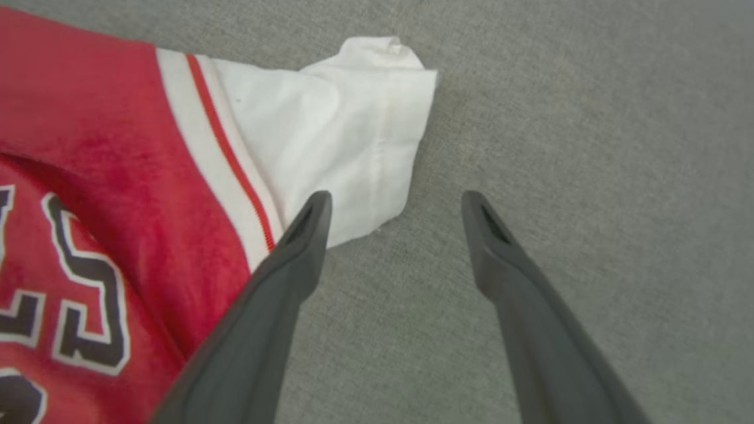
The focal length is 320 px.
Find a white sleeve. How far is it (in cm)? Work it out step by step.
Position in the image: (332, 117)
Endpoints: (251, 156), (424, 128)
Apparent span = √((424 - 251)² + (156 - 128)²) = 175 px
True span ≈ 6.7 cm
Distance from the camera = focal length · true span / apparent span = 320 · 6.7 / 175 = 12.3 cm
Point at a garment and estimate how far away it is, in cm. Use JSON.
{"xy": [155, 153], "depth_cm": 11.1}
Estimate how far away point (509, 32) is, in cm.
16.4
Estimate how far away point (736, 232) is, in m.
0.174
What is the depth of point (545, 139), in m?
0.161
